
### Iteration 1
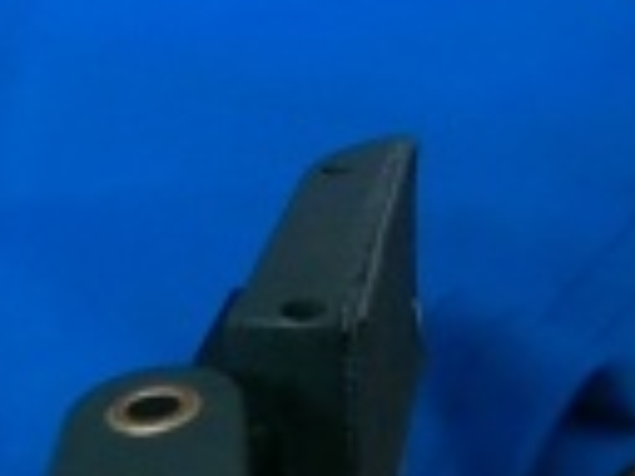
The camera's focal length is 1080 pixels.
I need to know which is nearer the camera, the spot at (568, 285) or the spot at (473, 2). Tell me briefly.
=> The spot at (568, 285) sits closer.
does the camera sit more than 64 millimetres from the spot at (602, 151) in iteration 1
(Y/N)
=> Y

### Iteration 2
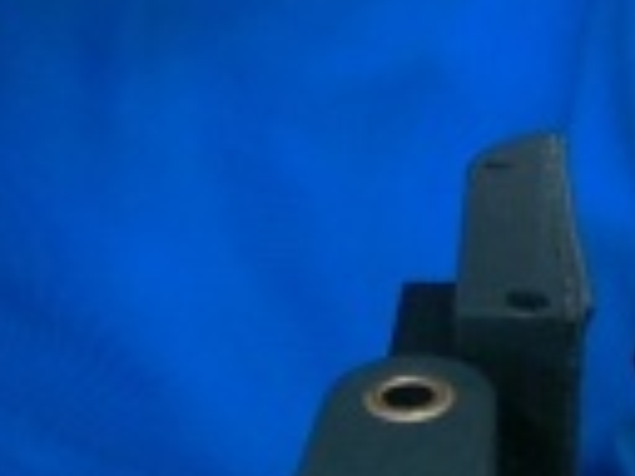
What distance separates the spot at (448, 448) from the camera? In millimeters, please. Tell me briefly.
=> Roughly 67 millimetres from the viewpoint.
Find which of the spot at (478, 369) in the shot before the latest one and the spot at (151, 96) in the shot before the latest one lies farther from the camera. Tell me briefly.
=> The spot at (151, 96) in the shot before the latest one is further away.
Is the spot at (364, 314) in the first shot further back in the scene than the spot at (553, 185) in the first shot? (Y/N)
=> N
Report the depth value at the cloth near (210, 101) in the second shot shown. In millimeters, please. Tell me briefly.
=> The cloth near (210, 101) in the second shot shown sits about 201 millimetres away.
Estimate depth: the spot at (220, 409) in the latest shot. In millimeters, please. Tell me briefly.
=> Approximately 166 millimetres.
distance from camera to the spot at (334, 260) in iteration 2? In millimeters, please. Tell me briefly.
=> 180 millimetres or so.
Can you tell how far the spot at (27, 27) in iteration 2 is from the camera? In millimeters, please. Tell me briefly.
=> About 215 millimetres from the camera.
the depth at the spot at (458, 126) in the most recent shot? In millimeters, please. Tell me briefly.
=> Maybe 192 millimetres.
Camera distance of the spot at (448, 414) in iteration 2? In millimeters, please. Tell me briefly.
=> About 70 millimetres from the camera.
